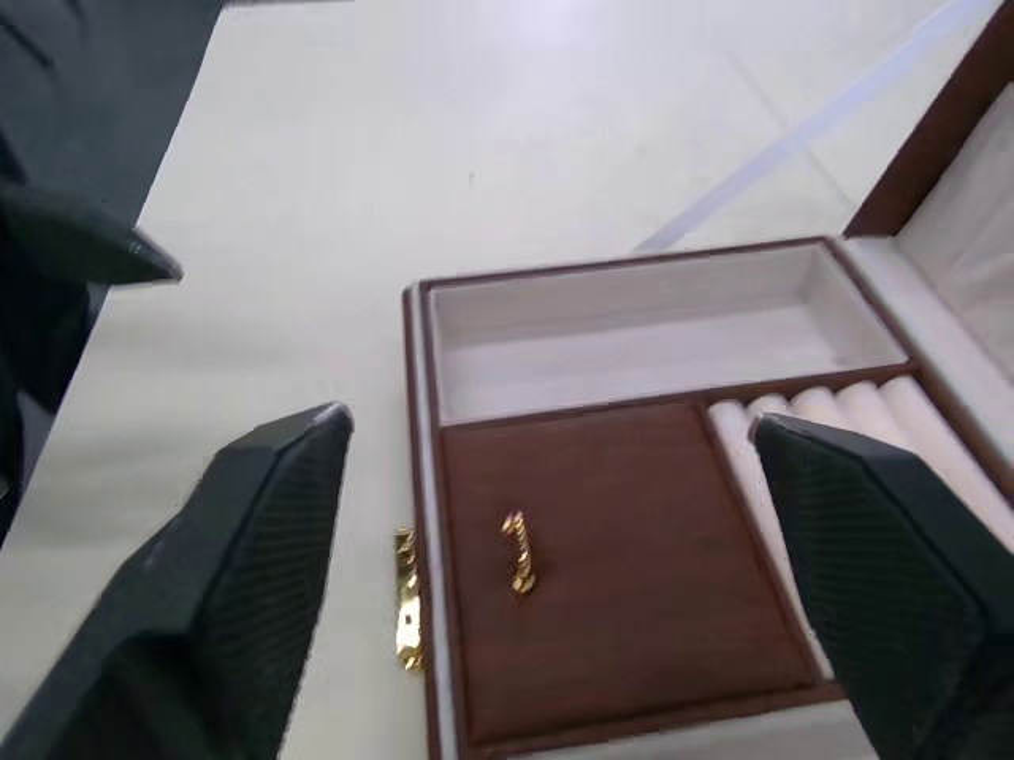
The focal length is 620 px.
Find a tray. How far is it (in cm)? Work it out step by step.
Location: (626, 561)
Opposite edges: (451, 588), (759, 549)
Size in pixels = √((759 - 451)² + (588 - 549)²) = 310 px
Actual size ≈ 7.7 cm
Depth = focal length · actual size / size in pixels = 620 · 7.7 / 310 = 15.4 cm
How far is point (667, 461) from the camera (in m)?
0.17
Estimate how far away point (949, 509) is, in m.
0.07
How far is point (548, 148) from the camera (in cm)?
37.4
